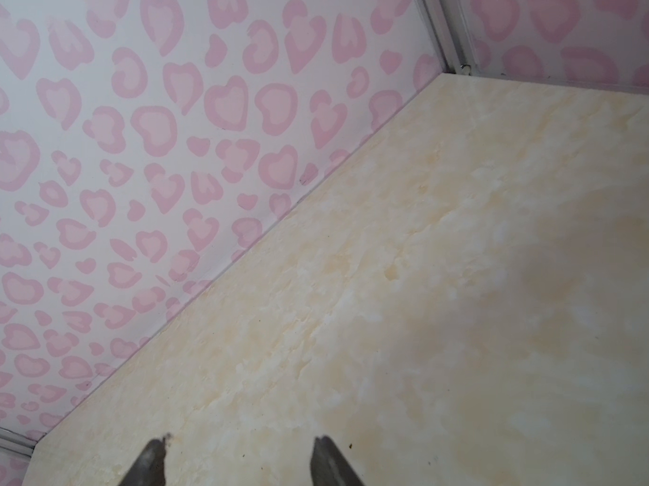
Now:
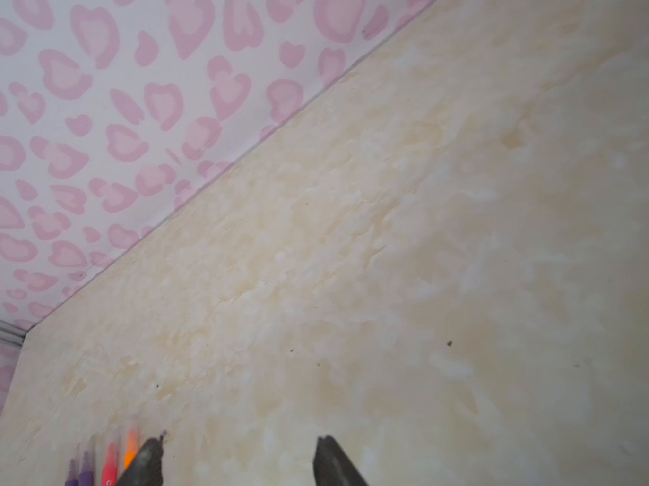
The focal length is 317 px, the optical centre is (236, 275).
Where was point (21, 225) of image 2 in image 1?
[36, 345]
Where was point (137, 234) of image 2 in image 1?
[135, 345]
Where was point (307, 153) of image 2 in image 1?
[262, 276]
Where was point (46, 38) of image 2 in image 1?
[62, 212]
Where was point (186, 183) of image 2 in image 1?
[175, 300]
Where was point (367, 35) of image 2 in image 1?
[303, 182]
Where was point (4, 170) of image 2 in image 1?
[26, 304]
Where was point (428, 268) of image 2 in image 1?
[338, 380]
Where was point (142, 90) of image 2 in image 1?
[134, 237]
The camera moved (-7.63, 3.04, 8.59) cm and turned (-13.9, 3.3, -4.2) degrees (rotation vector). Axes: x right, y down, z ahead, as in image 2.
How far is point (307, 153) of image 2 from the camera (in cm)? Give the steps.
In image 1: (262, 276)
Lens distortion: small, but non-square pixels can throw off triangulation
Depth by eye ≈ 41.6 cm
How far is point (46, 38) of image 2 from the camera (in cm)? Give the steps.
In image 1: (62, 212)
Lens distortion: small, but non-square pixels can throw off triangulation
Depth by eye ≈ 40.3 cm
